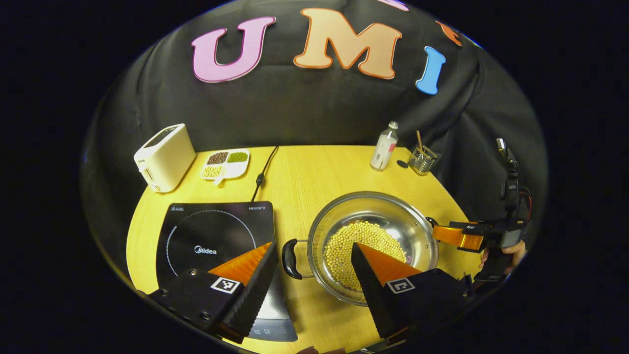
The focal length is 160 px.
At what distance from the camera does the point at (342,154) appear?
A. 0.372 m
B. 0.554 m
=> B.
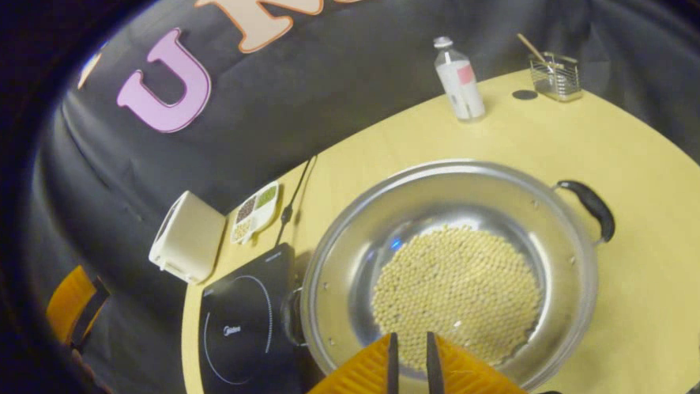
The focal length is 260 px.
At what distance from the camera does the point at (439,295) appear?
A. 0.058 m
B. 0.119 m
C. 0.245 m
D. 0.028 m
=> C.
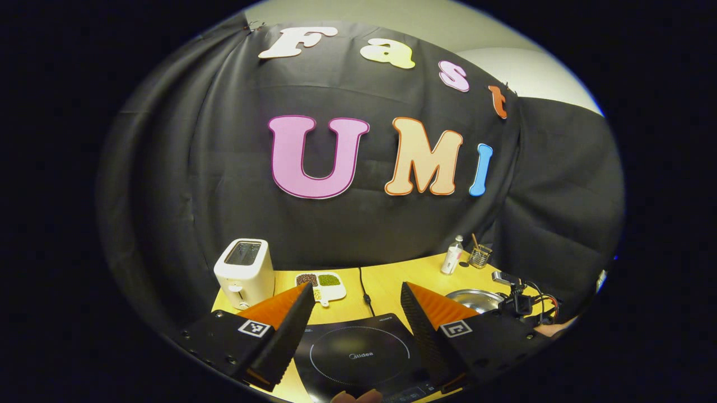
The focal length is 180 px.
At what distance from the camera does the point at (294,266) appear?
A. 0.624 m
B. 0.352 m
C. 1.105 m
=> A.
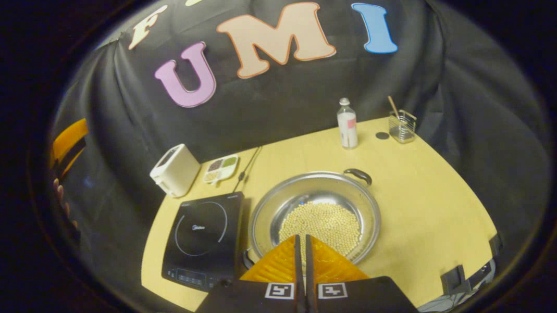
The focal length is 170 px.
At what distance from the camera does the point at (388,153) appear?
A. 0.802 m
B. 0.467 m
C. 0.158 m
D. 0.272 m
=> B.
